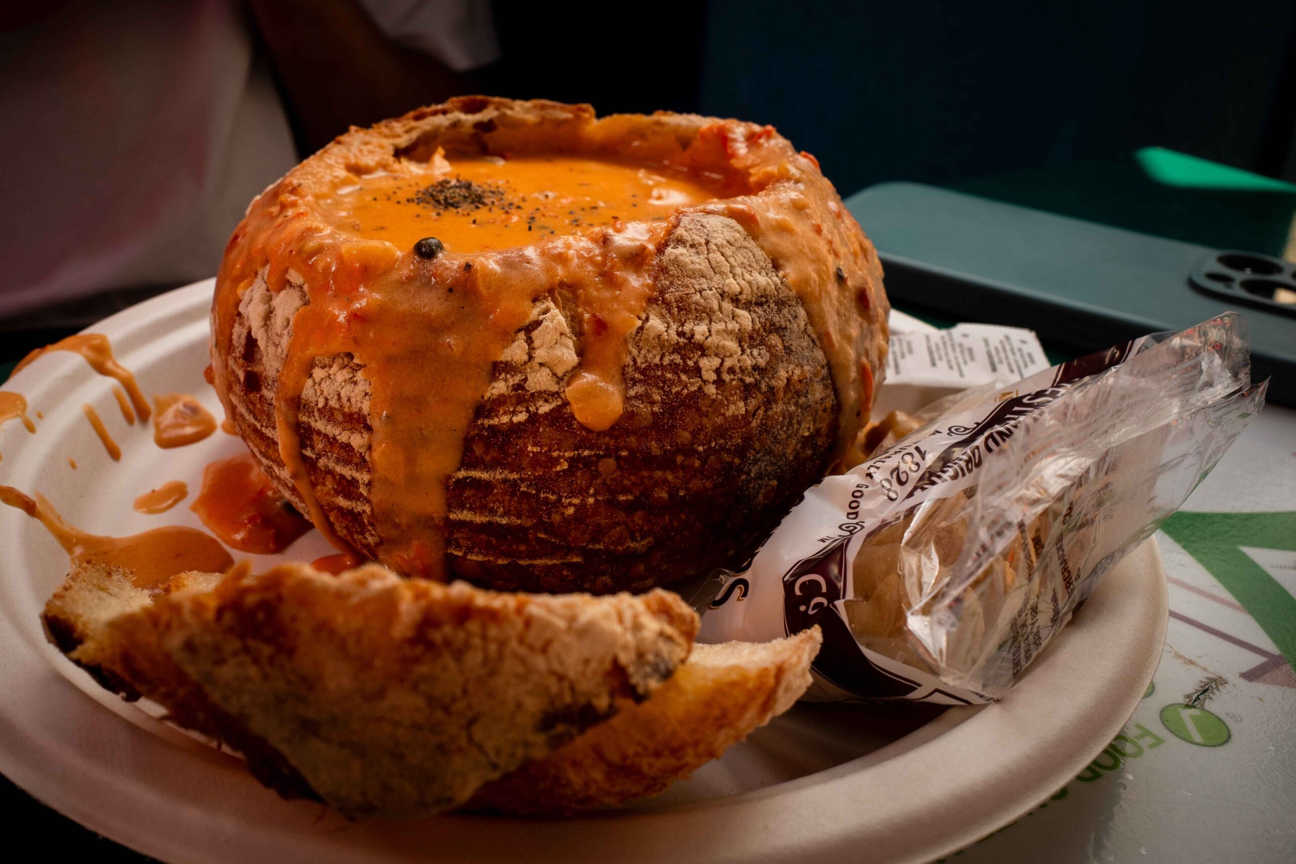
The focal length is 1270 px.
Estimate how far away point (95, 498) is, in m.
0.334
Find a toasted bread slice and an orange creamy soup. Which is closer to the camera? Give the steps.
Toasted bread slice: pixel (371, 674), depth: about 19.5 cm
Orange creamy soup: pixel (508, 198), depth: about 31.2 cm
Depths: 19.5 < 31.2
Closer to the camera: toasted bread slice
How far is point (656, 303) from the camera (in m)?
0.262
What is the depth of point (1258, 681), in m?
0.286
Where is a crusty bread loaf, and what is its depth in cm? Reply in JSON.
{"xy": [529, 460], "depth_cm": 25.8}
